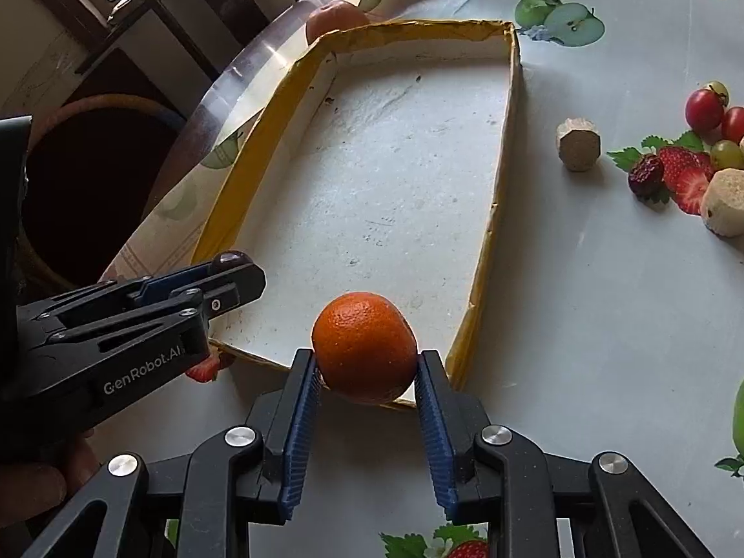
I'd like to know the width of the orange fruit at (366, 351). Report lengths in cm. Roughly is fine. Roughly 3 centimetres
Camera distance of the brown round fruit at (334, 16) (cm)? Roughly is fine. Roughly 34 centimetres
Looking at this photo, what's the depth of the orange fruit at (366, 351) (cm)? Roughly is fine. Roughly 10 centimetres
